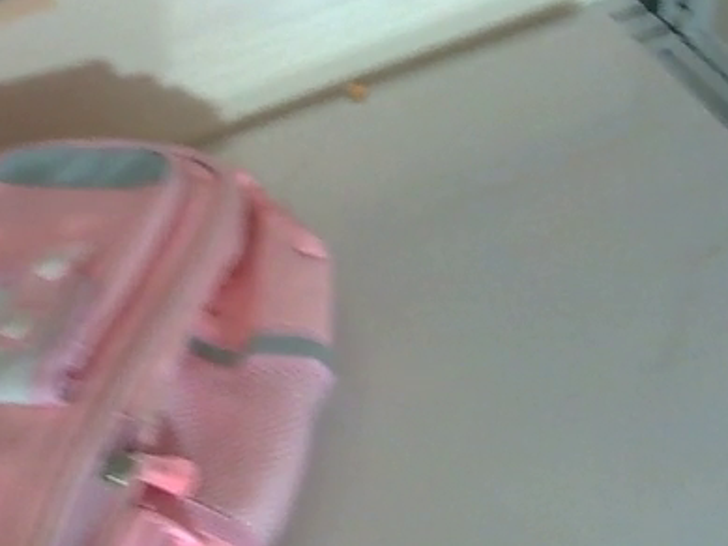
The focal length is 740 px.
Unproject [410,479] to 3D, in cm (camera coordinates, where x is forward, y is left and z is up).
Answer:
(31.9, -2.1, -9.1)

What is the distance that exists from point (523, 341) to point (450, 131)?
173mm

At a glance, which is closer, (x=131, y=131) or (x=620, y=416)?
(x=620, y=416)

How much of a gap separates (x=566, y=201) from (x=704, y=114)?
0.099 metres

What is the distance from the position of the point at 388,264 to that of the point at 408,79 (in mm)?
177

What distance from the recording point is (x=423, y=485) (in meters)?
0.316

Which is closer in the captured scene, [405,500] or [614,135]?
[405,500]

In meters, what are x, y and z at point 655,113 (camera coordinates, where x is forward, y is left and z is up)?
(0.446, -0.169, 0.092)

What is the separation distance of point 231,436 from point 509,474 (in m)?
0.120

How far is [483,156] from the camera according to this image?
1.485 feet

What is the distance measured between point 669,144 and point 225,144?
28.6 centimetres

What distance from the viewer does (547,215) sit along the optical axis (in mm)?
409

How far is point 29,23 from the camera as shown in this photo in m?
0.454

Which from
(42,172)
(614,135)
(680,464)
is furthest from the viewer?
(614,135)

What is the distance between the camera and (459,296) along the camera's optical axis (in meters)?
0.382

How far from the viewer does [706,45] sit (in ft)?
1.652

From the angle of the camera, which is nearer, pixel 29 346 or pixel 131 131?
pixel 29 346

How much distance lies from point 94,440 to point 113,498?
2.1 centimetres

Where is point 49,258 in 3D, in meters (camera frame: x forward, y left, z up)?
(0.304, 0.134, 0.006)

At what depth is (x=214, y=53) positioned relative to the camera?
0.501 meters

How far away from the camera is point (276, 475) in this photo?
0.289m

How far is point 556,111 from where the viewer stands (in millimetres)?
466

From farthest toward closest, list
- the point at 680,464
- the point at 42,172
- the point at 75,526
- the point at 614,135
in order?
the point at 614,135 > the point at 42,172 > the point at 680,464 > the point at 75,526
